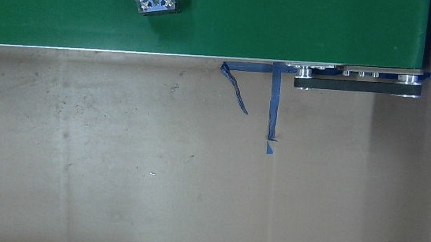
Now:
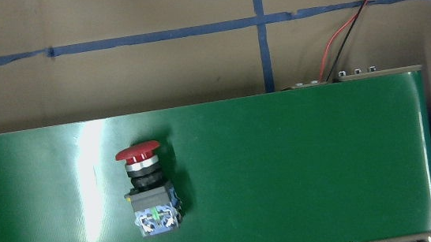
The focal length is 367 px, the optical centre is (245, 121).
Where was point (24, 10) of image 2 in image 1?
out of view
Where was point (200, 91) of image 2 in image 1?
out of view
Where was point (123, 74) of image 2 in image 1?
out of view
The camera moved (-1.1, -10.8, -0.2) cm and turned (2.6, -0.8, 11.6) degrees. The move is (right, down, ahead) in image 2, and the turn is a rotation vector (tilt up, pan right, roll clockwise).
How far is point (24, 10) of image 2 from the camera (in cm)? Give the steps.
Same point in image 1: out of view, so can't triangulate
Depth: about 40.4 cm
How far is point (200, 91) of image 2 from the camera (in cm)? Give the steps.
Same point in image 1: out of view, so can't triangulate
Depth: about 40.8 cm
